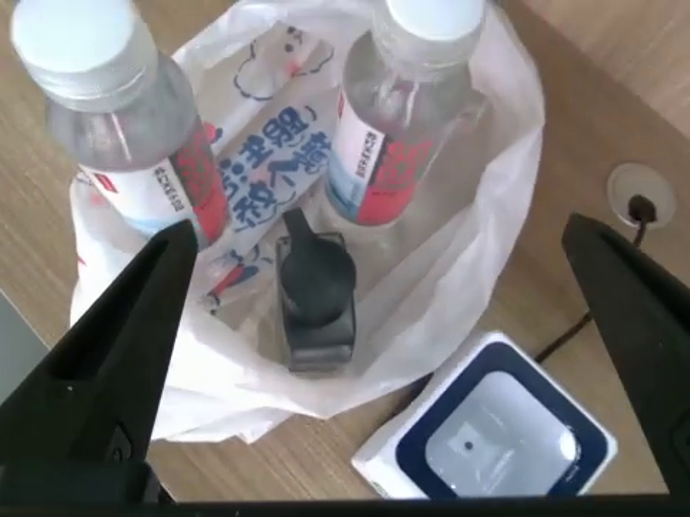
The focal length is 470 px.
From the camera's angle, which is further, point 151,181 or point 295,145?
point 295,145

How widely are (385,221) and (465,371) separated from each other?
0.104 metres

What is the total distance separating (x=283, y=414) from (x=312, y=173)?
17.0 cm

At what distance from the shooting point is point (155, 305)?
0.326 feet

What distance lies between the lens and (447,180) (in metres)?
0.354

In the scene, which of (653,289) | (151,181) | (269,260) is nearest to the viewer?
(653,289)

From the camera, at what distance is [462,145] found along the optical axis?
358mm

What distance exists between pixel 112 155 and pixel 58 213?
16.5cm

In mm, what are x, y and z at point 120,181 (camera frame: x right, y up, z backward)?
(-87, 30, -179)

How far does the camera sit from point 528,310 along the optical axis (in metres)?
0.342

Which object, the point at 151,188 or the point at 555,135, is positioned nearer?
the point at 151,188

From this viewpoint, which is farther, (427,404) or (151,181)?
(427,404)

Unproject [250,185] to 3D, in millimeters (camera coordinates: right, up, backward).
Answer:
(-68, 52, -337)

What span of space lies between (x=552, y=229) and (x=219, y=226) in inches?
9.87

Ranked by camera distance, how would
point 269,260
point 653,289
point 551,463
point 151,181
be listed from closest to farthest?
1. point 653,289
2. point 151,181
3. point 551,463
4. point 269,260

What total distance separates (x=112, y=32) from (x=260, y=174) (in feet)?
0.776

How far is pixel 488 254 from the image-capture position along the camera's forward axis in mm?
283

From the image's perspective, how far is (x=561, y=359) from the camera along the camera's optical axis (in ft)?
1.089

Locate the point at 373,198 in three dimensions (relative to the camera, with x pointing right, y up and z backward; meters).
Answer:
(0.016, 0.034, -0.264)

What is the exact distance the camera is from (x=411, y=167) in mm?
231

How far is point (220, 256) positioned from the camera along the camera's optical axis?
0.321m

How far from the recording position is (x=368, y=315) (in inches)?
11.81

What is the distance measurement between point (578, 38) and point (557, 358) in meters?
0.277
